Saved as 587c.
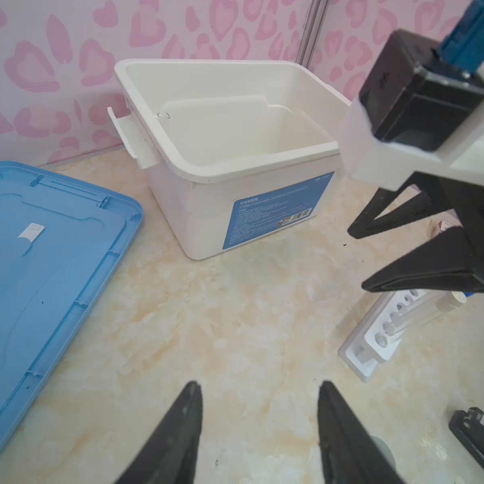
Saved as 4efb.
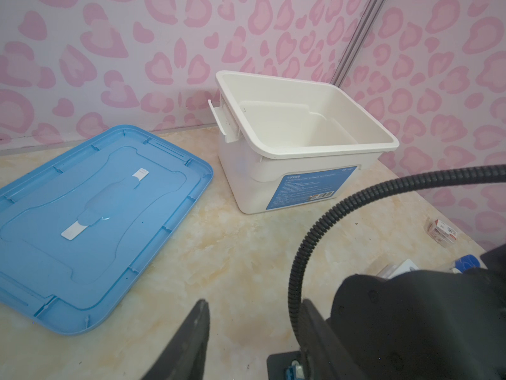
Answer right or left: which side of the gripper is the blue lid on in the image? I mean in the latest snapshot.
left

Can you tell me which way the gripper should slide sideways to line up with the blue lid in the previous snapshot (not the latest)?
left

